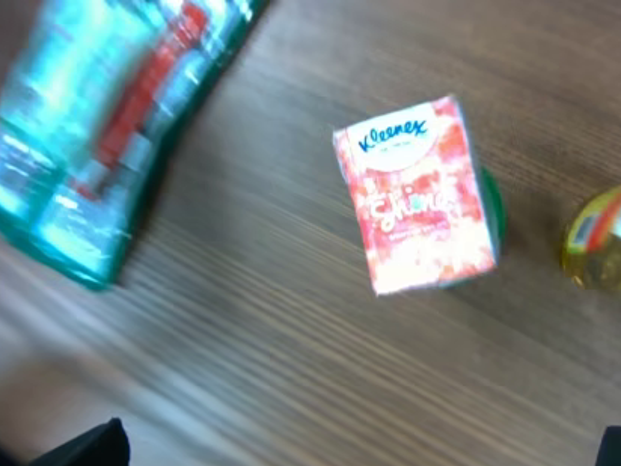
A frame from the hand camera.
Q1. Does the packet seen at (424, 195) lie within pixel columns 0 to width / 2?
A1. no

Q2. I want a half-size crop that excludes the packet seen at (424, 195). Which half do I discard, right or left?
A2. right

